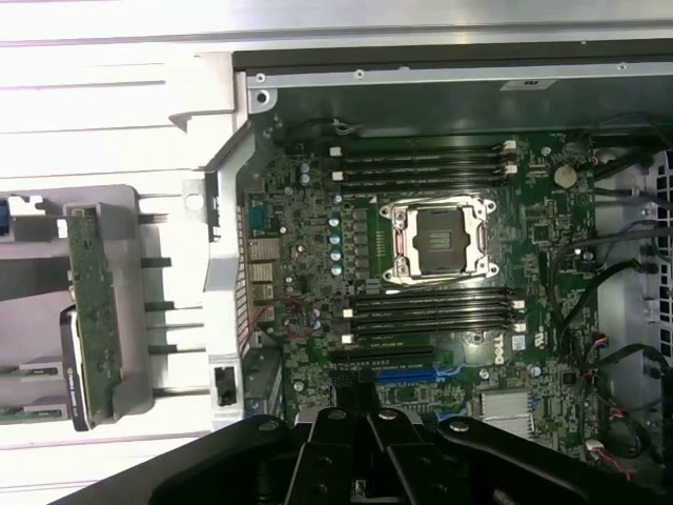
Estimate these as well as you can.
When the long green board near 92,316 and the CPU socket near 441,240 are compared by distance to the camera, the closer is the long green board.
